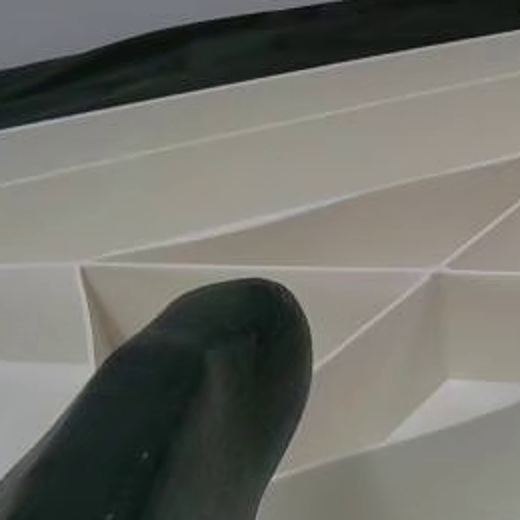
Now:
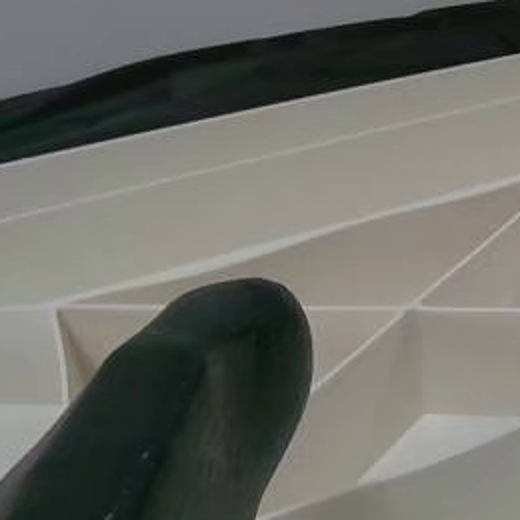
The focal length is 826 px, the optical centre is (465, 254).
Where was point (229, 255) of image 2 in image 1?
[246, 221]
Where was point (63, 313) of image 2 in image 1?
[86, 270]
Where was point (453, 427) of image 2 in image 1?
[473, 394]
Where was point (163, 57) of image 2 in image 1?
[179, 26]
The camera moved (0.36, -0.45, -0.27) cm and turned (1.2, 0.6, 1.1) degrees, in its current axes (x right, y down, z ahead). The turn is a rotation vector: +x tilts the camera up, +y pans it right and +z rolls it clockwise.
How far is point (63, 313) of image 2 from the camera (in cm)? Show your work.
In image 1: (86, 270)
Lens distortion: small
With the camera's turn undone = (86, 270) rotated by (-1.2, -0.6, -1.1) degrees = (76, 295)
Disparity in y = 295 - 313 = -18 px
Pixels from centre = 295 - 254 = 41 px
Depth = (focal length · move down - pixels from centre · move ahead) / disparity = (826 · (-0.45) - 41 · (-0.27)) / (-18) = (-371.7 - (-11.07)) / (-18) = -360.63 / (-18) = 20.0 cm
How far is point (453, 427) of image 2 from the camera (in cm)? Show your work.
In image 1: (473, 394)
Lens distortion: small
With the camera's turn undone = (473, 394) rotated by (-1.2, -0.6, -1.1) degrees = (467, 412)
Disparity in y = 412 - 427 = -15 px
Pixels from centre = 412 - 254 = 158 px
Depth = (focal length · move down - pixels from centre · move ahead) / disparity = (826 · (-0.45) - 158 · (-0.27)) / (-15) = (-371.7 - (-42.66)) / (-15) = -329.04 / (-15) = 21.9 cm
